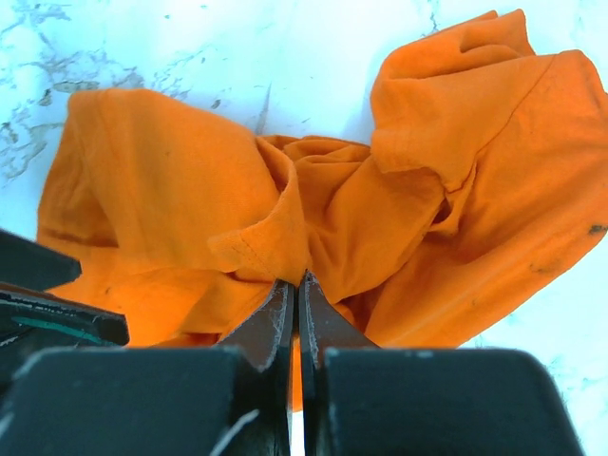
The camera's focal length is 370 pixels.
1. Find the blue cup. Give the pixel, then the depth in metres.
I can't spot any blue cup.
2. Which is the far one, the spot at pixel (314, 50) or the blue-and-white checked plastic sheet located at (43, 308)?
This image doesn't seem to have a blue-and-white checked plastic sheet in it.
